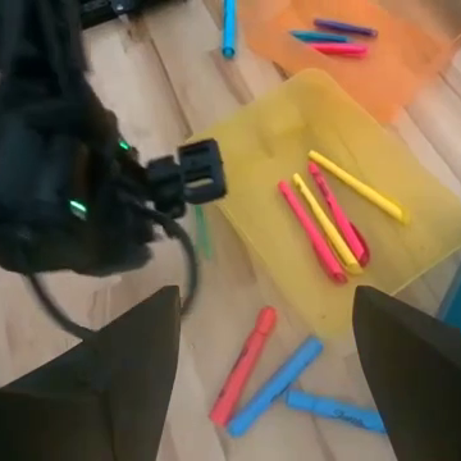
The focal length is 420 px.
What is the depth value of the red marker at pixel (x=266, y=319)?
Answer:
41.9 cm
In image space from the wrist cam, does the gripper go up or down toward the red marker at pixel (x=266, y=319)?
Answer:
down
